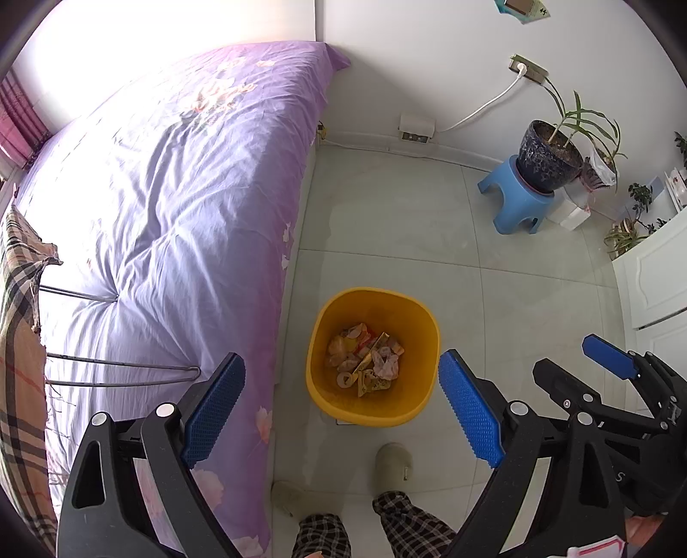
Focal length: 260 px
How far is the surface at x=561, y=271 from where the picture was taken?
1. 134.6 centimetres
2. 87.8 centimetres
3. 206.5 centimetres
2.

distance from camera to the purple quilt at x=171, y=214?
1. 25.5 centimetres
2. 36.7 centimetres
2.

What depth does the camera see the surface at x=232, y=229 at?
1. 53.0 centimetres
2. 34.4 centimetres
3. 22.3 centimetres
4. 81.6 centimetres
2.

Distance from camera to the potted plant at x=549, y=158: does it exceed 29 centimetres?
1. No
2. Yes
2.

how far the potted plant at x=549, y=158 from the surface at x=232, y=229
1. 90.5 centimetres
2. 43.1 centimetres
1.

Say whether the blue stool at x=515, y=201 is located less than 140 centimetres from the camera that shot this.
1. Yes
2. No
1.

